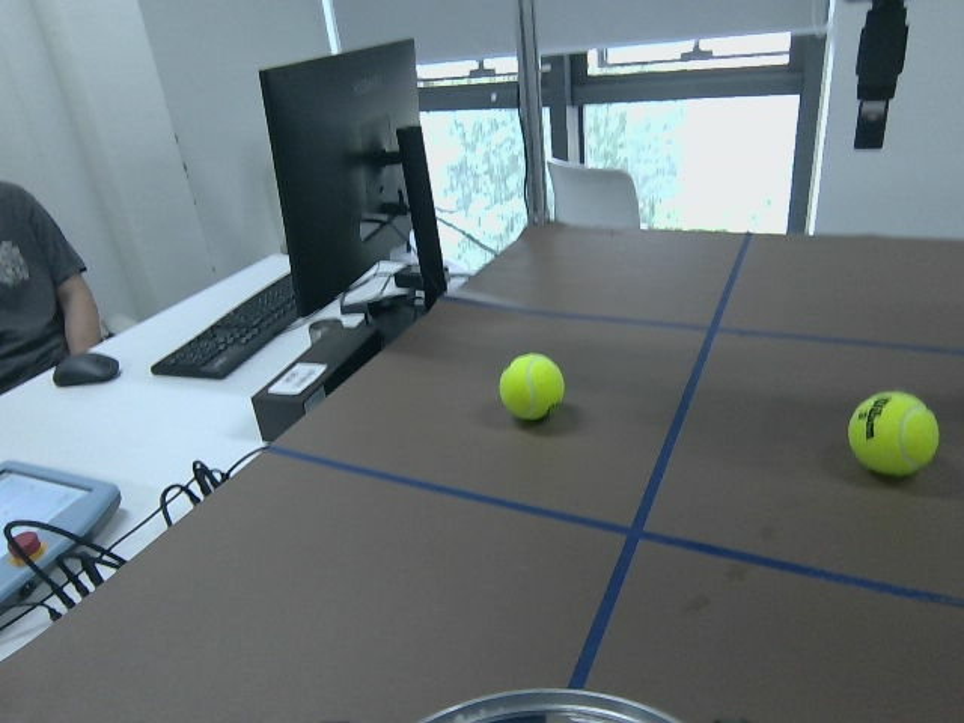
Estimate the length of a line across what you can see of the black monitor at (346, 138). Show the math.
Real size ≈ 31.5 cm
Opposite edges: (336, 55), (364, 272)
Apparent size = √((364 - 336)² + (272 - 55)²) = 219 px
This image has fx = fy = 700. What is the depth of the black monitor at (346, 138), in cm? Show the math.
Depth = focal length × real size / apparent size = 700 × 31.5 / 219 = 100.7 cm
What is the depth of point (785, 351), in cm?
82.4
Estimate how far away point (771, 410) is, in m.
0.719
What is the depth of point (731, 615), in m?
0.494
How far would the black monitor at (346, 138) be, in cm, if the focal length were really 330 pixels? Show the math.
Depth = focal length × real size / apparent size = 330 × 31.5 / 219 = 47.5 cm
